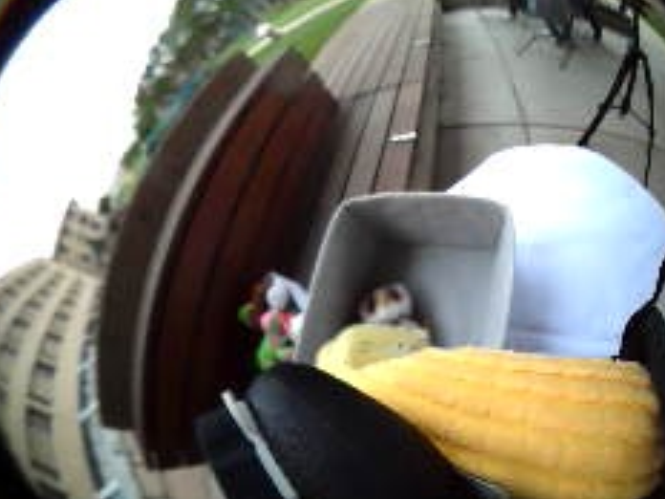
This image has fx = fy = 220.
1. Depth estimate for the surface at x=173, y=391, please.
29.7 inches
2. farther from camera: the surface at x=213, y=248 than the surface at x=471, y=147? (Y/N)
N
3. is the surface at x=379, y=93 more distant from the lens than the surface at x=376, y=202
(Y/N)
Y
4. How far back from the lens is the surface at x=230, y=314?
37.9 inches
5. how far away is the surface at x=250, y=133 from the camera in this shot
39.6 inches
